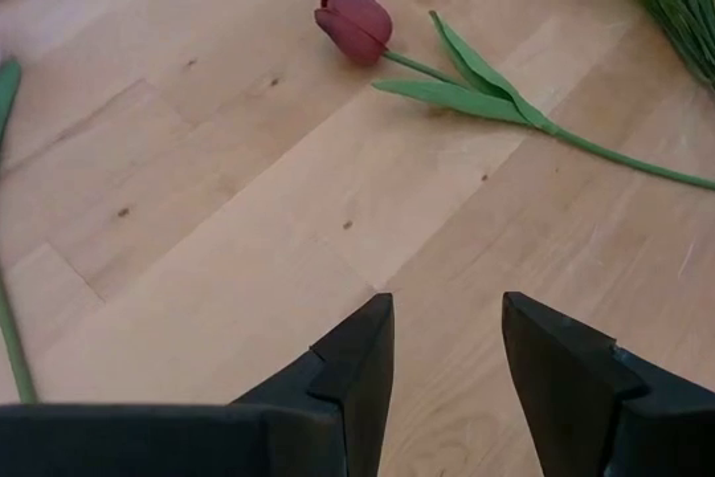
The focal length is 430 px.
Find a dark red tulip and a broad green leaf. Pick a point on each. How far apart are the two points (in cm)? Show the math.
Dark red tulip: at (354, 20), depth ≈ 24.9 cm
Broad green leaf: at (445, 94), depth ≈ 25.9 cm
Gap across the image ≈ 6.8 cm
Depth gap = 25.9 - 24.9 = 1.0 cm
Straight-line distance = √(gap across the image² + depth gap²) = √(6.8² + 1.0²) = 6.9 cm
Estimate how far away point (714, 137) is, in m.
0.286
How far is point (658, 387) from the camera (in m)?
0.060
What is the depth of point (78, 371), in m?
0.206
